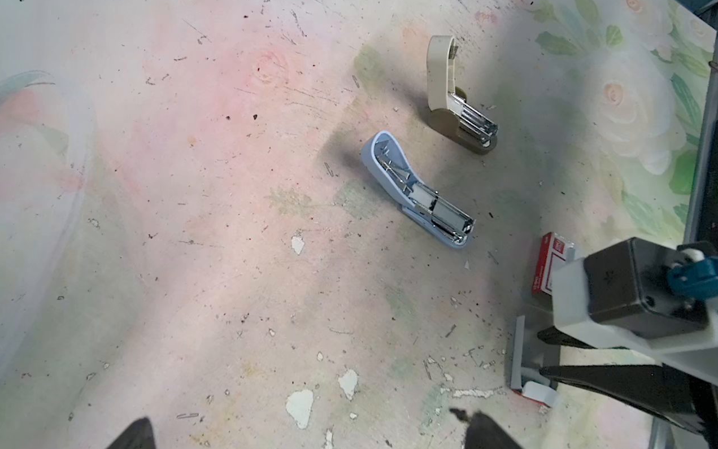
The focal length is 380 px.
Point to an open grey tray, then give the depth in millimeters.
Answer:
(521, 358), 304 millimeters

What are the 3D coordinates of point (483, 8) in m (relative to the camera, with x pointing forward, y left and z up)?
(0.414, -0.127, 0.212)

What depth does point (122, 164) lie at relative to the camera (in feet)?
0.801

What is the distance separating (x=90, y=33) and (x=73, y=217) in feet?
0.451

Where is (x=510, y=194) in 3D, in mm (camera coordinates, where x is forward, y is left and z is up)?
(354, -129, 25)

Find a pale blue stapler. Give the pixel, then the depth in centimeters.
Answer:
[414, 189], 30.2 centimeters

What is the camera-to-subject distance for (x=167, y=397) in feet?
0.721

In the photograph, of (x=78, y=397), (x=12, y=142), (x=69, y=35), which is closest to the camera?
(x=78, y=397)

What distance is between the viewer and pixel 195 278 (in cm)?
24.3

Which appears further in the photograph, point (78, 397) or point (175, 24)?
point (175, 24)

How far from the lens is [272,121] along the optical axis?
29.3cm

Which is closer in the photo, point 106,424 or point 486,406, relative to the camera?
point 106,424

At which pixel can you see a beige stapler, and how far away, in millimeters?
(456, 101), 330 millimeters

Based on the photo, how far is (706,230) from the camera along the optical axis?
411mm

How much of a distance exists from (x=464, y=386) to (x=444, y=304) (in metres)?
0.054

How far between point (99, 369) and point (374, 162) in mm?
212

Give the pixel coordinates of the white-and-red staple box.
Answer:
(552,265)

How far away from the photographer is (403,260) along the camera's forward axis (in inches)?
11.80

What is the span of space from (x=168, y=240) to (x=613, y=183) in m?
0.405

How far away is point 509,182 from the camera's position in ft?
1.174

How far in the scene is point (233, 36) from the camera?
0.991 feet
